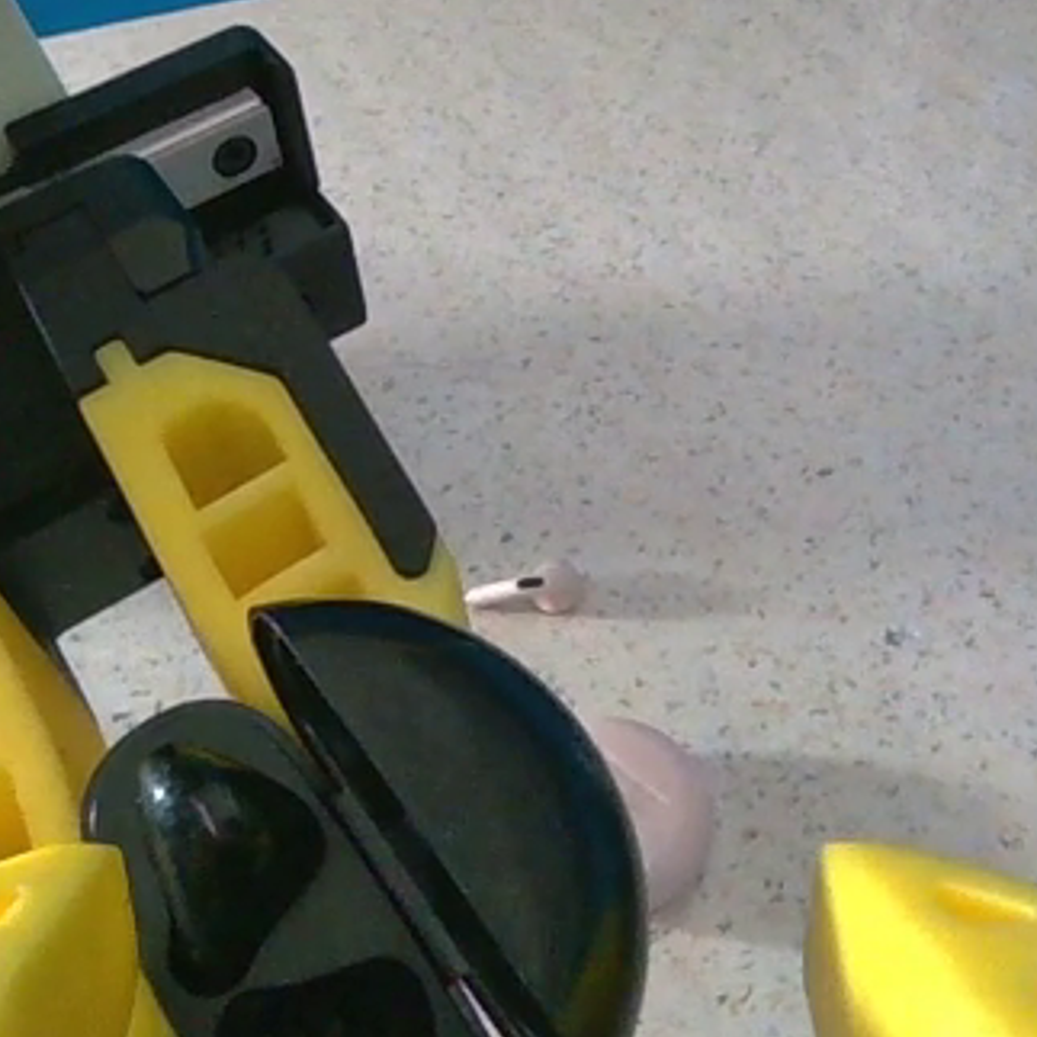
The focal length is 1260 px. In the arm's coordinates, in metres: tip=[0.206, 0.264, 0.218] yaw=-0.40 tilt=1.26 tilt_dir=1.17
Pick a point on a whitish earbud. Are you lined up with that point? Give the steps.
Whitish earbud: at (528, 592)
Where the gripper would land, going straight down: (466, 906)
Offset right in the image ~ 0.017 m
Offset up in the image ~ 0.185 m
Image right, in the arm's axes = (cos(yaw), sin(yaw)) = (cos(-0.40), sin(-0.40)) = (0.921, -0.389)
Image up, in the arm's axes = (-sin(yaw), cos(yaw)) = (0.389, 0.921)
Move = offset right * image right + offset up * image up = 0.017 * (0.921, -0.389) + 0.185 * (0.389, 0.921) = (0.088, 0.164) m
New position = tip + move = (0.206, 0.264) + (0.088, 0.164) = (0.294, 0.428) m
Length of the move = sqrt(0.088**2 + 0.164**2) = 0.186 m
Lined up (within 0.02 m)? 0.186 >= 0.02, so no
